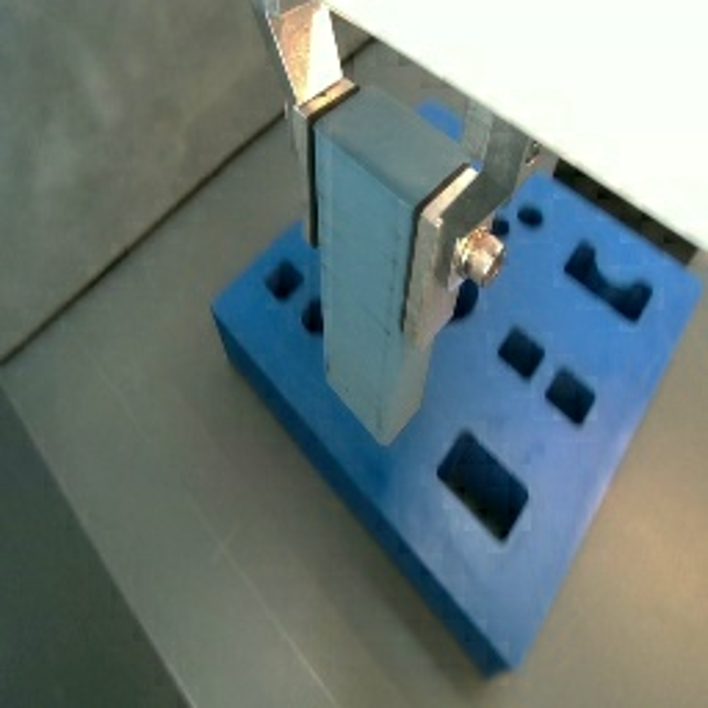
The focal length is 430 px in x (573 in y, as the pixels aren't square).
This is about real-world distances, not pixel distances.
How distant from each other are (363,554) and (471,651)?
70 millimetres

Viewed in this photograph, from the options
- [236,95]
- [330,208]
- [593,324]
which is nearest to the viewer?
[330,208]

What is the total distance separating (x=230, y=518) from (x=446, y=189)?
213 mm

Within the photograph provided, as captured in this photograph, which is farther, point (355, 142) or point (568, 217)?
point (568, 217)

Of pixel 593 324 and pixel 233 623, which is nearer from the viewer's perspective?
pixel 233 623

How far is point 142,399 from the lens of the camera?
30.6 centimetres

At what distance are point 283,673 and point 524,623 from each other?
0.13 metres

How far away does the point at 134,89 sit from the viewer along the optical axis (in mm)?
358

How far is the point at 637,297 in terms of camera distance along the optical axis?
28.4cm

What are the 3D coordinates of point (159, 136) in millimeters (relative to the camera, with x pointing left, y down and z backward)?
(161, -143, -371)

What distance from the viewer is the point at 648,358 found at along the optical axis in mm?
254

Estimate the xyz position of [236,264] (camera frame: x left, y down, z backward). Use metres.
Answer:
(0.090, -0.057, -0.357)

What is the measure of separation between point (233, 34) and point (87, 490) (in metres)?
0.32

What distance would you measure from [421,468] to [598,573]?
121mm

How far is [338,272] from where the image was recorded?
0.15 m

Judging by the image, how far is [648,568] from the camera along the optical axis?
25.1 centimetres

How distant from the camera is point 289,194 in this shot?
39.0cm

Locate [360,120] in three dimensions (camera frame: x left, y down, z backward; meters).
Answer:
(-0.004, -0.052, -0.127)

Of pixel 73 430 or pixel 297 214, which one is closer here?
pixel 73 430

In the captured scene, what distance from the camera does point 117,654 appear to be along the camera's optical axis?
0.23 metres

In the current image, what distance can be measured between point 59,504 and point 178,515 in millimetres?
77

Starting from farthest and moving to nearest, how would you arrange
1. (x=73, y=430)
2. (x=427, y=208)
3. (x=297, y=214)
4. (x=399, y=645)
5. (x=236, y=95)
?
(x=236, y=95), (x=297, y=214), (x=73, y=430), (x=399, y=645), (x=427, y=208)

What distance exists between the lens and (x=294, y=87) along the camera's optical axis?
125mm
